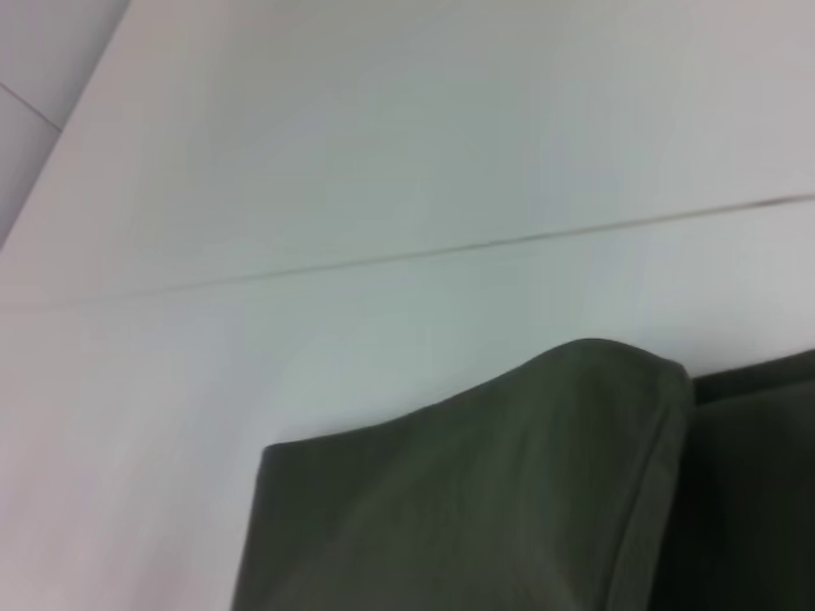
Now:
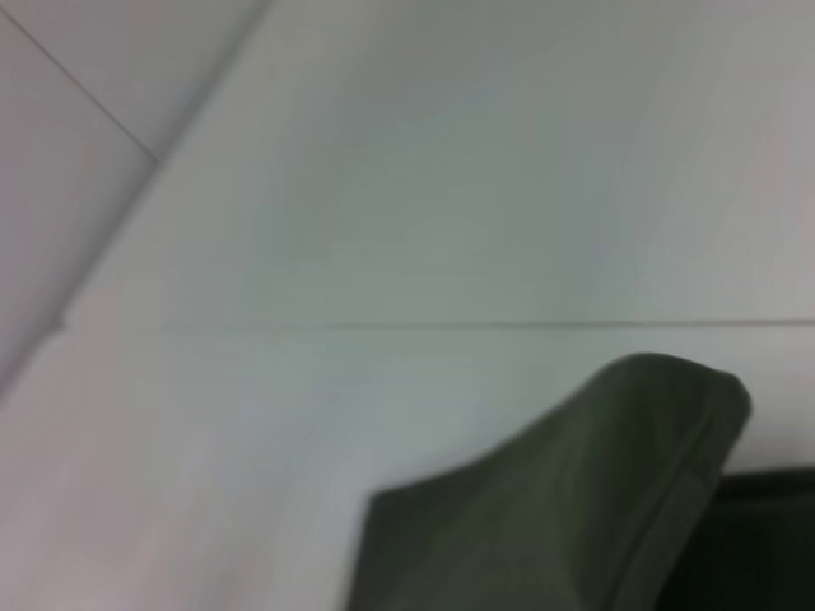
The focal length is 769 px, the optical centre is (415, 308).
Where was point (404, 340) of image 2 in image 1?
[322, 286]
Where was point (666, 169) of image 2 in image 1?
[581, 75]
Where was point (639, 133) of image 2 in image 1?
[552, 40]
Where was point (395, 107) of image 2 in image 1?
[302, 46]
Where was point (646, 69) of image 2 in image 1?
out of view
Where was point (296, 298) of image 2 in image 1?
[210, 256]
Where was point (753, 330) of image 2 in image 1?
[676, 229]
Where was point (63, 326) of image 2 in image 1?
out of view
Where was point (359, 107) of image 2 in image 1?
[266, 51]
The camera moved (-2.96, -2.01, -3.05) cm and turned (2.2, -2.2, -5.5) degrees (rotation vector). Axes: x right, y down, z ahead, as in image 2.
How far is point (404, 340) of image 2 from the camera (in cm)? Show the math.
Same point in image 1: (322, 286)
Lens distortion: small
Without the rotation = (322, 286) rotated by (-2.2, 2.2, 5.5) degrees = (353, 308)
Shift in x = 353 - 404 = -51 px
Pixels from centre = 353 - 415 = -62 px
Depth = (focal length * move right - pixels from centre * move ahead) / shift = (769 * (-2.96) - (-62) * (-3.05)) / (-51) = (-2276.24 - 189.1) / (-51) = -2465.34 / (-51) = 48.3 cm
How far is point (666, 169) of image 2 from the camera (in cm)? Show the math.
Same point in image 1: (581, 75)
Lens distortion: small
Without the rotation = (581, 75) rotated by (-2.2, 2.2, 5.5) degrees = (630, 123)
Shift in y = 123 - 169 = -46 px
Pixels from centre = 123 - 308 = -185 px
Depth = (focal length * move down - pixels from centre * move ahead) / shift = (769 * (-2.01) - (-185) * (-3.05)) / (-46) = (-1545.69 - 564.25) / (-46) = -2109.94 / (-46) = 45.9 cm
